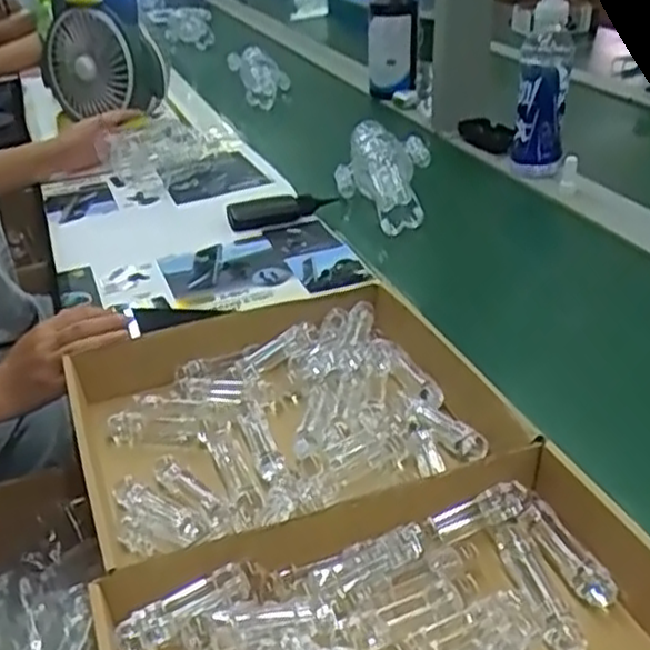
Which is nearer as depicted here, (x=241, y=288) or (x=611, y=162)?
(x=241, y=288)

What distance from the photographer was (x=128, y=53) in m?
1.393

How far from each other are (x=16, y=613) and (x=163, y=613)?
15.26 inches

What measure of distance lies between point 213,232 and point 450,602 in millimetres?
725

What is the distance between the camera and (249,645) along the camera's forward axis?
0.439m

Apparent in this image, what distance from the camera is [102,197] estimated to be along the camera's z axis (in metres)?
1.135

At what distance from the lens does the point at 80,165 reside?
125.8cm

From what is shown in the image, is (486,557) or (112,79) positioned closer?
(486,557)

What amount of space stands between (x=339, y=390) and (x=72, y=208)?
2.059 feet

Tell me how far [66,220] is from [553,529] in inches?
32.79

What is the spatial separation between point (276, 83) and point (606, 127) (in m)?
0.672

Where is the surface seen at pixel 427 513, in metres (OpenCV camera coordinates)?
(0.068, 0.126, 0.520)

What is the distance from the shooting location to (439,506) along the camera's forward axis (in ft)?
1.714

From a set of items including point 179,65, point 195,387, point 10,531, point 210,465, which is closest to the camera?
point 210,465

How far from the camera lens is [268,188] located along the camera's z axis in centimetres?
115.9

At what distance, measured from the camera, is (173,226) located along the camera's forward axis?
3.707ft

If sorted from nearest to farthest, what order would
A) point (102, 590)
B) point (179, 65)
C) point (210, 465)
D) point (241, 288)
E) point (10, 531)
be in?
point (102, 590) < point (210, 465) < point (10, 531) < point (241, 288) < point (179, 65)

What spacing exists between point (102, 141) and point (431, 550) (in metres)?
0.973

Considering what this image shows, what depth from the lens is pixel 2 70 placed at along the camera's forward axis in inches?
80.53

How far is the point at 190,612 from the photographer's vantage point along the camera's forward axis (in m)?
0.453

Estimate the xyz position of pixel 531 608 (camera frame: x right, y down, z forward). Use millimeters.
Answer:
(122, 168, 464)

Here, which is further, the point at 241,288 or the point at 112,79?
the point at 112,79

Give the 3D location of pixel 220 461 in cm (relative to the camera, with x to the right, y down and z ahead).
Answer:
(-8.2, 10.8, 61.0)
